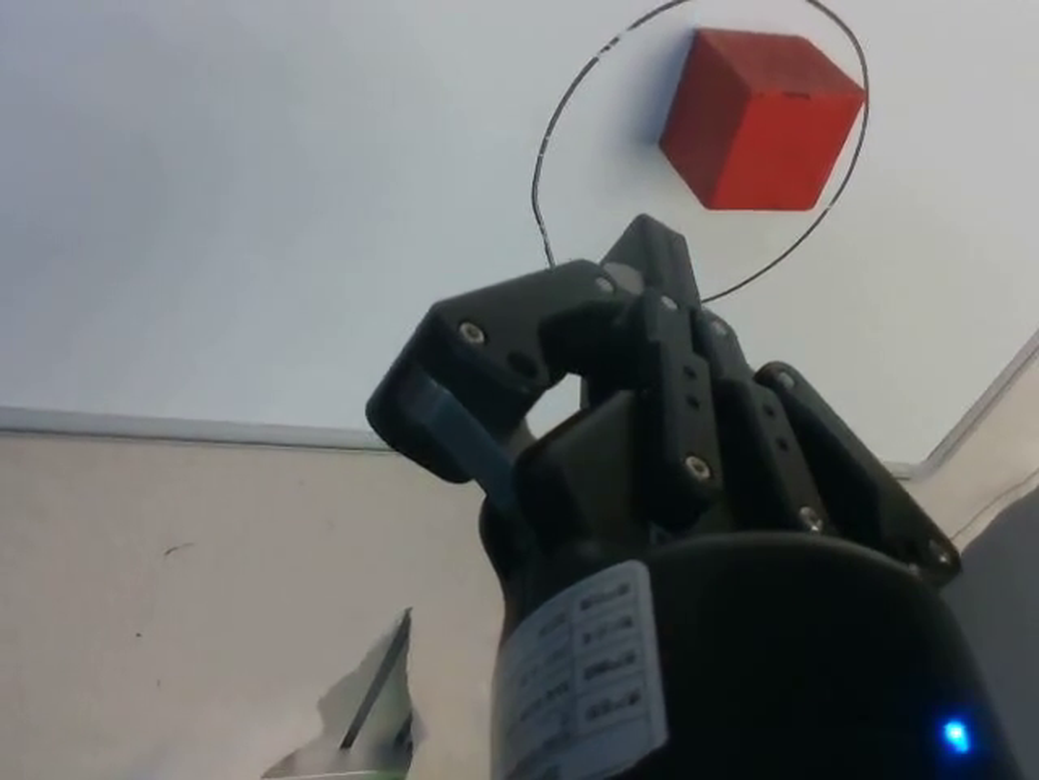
[request] Edge to edge, how wide is the cube @ x=763, y=114 (cm)? Format: JSON
[reply] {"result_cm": 6.8}
[request] Compare the depth of the white label @ x=578, y=691 and the cube @ x=763, y=114. Which is farther? Format: JSON
[reply] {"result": "cube"}
